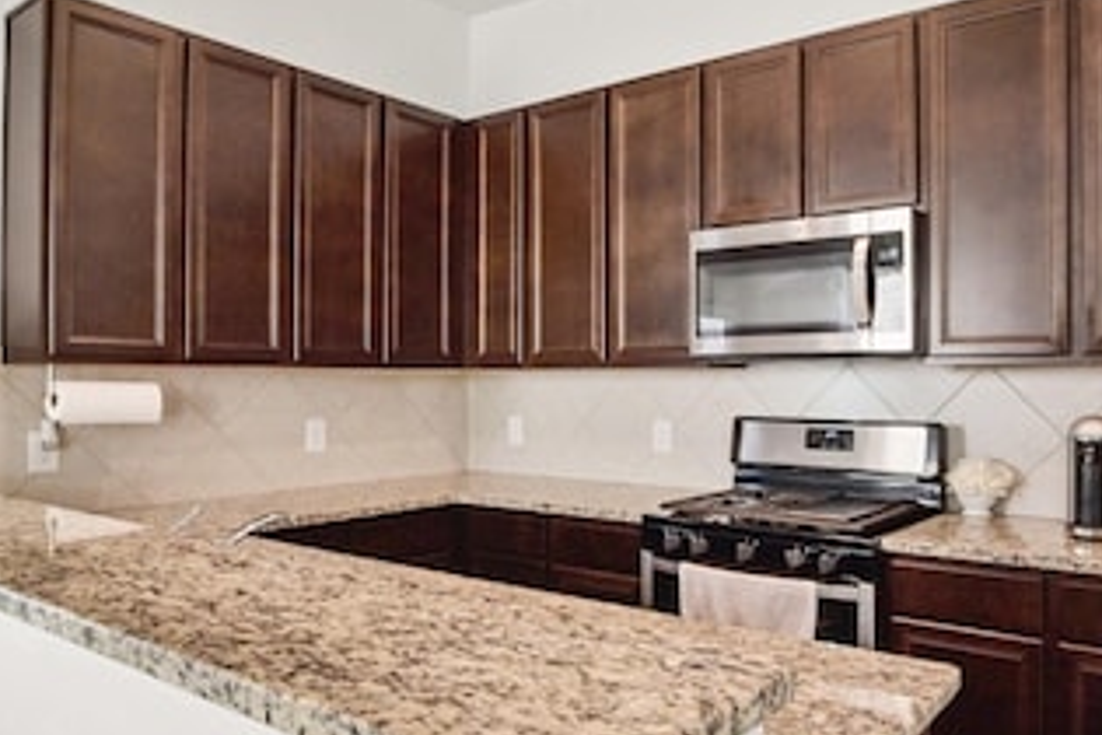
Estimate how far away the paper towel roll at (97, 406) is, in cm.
268.8
